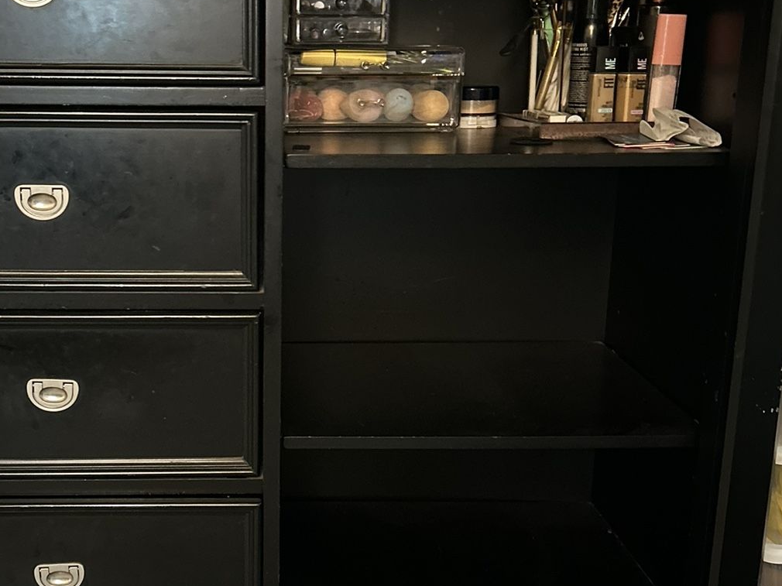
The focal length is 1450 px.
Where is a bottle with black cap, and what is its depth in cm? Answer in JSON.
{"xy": [633, 61], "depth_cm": 152.8}
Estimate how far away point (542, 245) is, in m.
1.74
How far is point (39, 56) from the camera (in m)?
1.37
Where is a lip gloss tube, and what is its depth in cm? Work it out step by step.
Position in the image: (666, 63)
Opposite edges: (649, 121), (675, 15)
Size in the image = √((675 − 649)² + (121 − 15)²) = 109 px
Actual size ≈ 11.3 cm
Depth = focal length × actual size ÷ size in the image = 1450 × 11.3 ÷ 109 = 150.3 cm
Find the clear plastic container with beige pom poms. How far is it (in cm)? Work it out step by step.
Position in the image: (375, 87)
Opposite edges: (287, 94), (462, 84)
Size in the image = √((462 − 287)² + (94 − 84)²) = 175 px
Actual size ≈ 18.5 cm
Depth = focal length × actual size ÷ size in the image = 1450 × 18.5 ÷ 175 = 153.3 cm
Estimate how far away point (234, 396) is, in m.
1.44
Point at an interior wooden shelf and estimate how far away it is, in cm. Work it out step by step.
Position in the image: (478, 152)
Opposite edges: (286, 145), (725, 157)
Size in the image = √((725 − 286)² + (157 − 145)²) = 439 px
Actual size ≈ 42.9 cm
Depth = focal length × actual size ÷ size in the image = 1450 × 42.9 ÷ 439 = 141.7 cm
